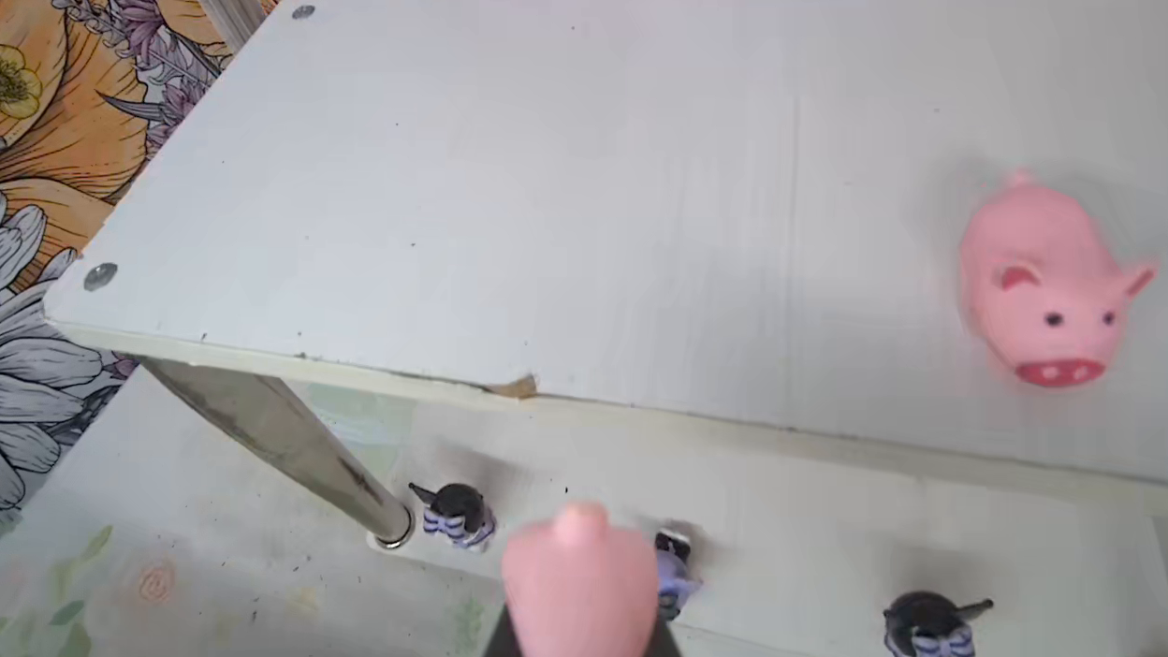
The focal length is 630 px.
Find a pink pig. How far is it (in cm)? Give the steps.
Pixel: (1049, 292)
Edges: (994, 350), (1094, 224)
Span in the image = sqrt((1094 - 994)^2 + (350 - 224)^2) = 161 px
Actual span ≈ 3.6 cm
Distance = focal length * actual span / span in the image = 630 * 3.6 / 161 = 14.1 cm
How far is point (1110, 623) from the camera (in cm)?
35.7
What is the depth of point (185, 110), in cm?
70.8
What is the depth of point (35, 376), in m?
0.620
